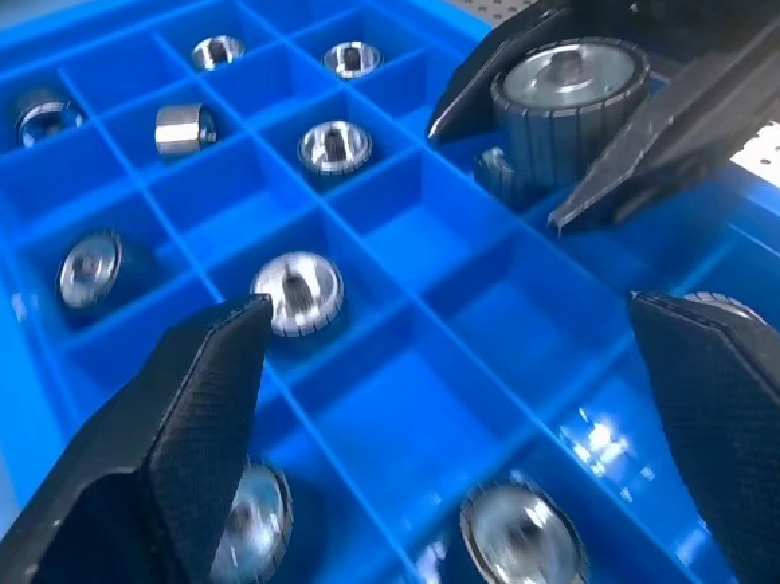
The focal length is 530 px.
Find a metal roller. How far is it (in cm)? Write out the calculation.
Pixel: (563, 101)
Edges: (509, 163), (609, 39)
Size in the image = √((609 − 509)² + (163 − 39)²) = 159 px
Real size ≈ 4.0 cm
Distance = focal length × real size / size in the image = 530 × 4.0 / 159 = 13.3 cm
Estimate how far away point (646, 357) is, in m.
0.094
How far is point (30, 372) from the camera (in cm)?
14.4
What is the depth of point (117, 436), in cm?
6.2
